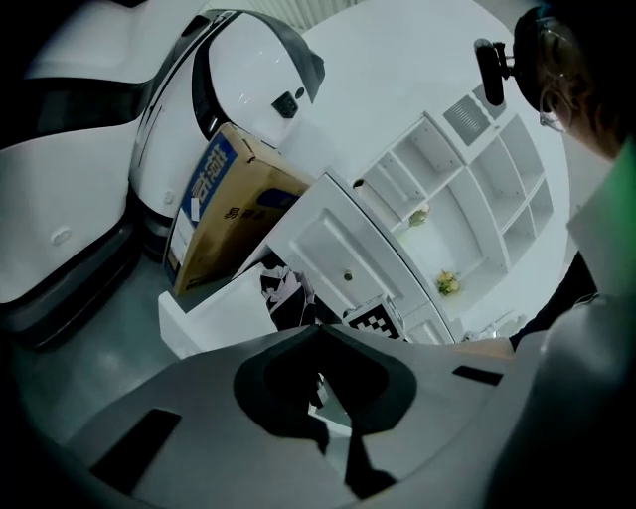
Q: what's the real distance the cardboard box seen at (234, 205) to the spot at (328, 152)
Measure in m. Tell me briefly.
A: roughly 0.757 m
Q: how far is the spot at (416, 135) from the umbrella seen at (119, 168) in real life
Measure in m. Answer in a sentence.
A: This photo doesn't show any umbrella.
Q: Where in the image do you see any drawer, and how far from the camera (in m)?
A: (214, 308), 0.296 m
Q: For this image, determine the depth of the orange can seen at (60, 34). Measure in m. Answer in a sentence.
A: No orange can in view, so I can't say.
